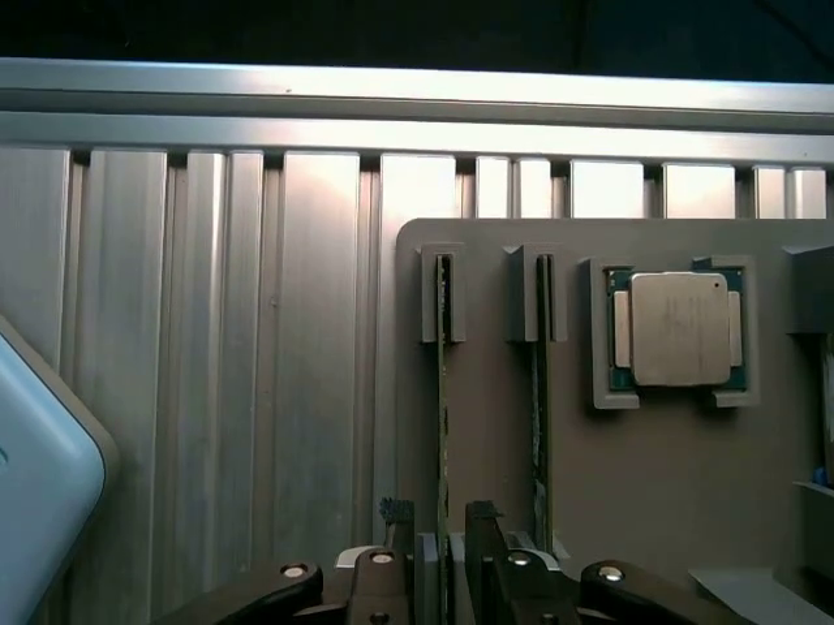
<question>Give your best guess for how wide the square silver processor is. Measure in centimeters.</question>
<answer>3.8 cm.</answer>
